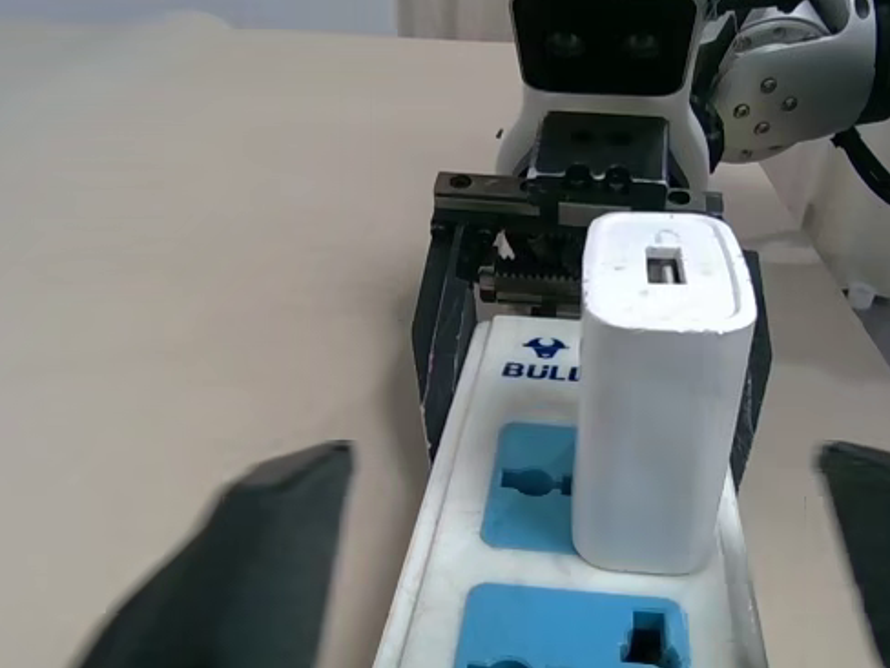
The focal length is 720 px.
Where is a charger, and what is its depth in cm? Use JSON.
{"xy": [659, 389], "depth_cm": 10.1}
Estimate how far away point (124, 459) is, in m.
0.19
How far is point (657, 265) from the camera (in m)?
0.12
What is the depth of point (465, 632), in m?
0.11
